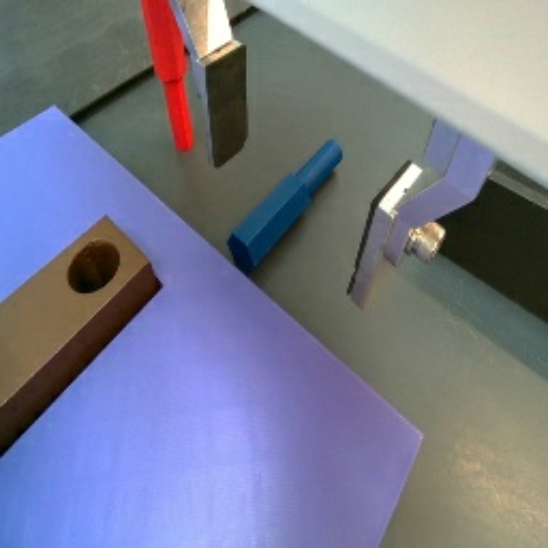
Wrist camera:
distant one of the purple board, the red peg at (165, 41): red peg
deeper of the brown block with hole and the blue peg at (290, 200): blue peg
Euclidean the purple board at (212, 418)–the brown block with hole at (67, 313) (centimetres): 5.8
